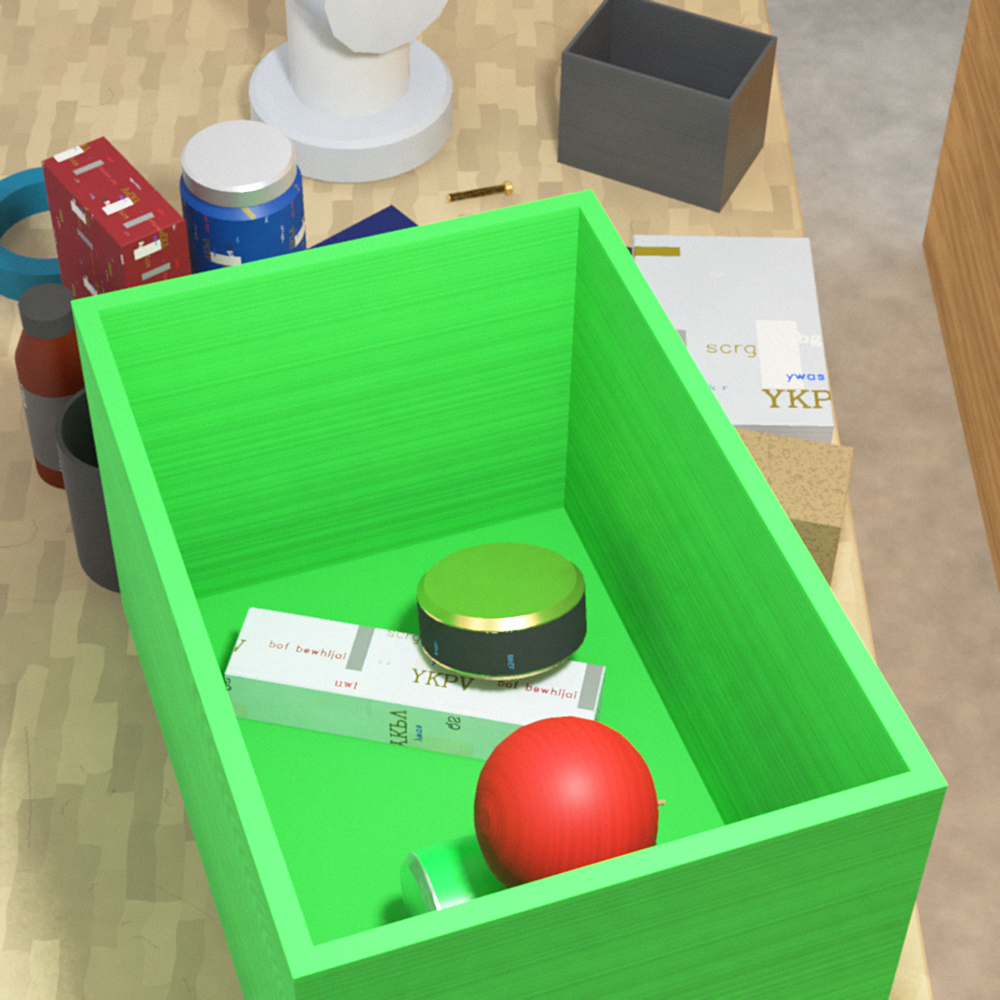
What's the camera depth reading for the box at 390,687?
Options: 562 millimetres | 1104 millimetres | 2167 millimetres
1104 millimetres
Has the bolt at 482,192 got more than 900 millimetres of space between it and the camera?
Options: No | Yes
Yes
Are the camera and the surface at 434,238 separated by more than 2000 millimetres?
Options: No | Yes
No
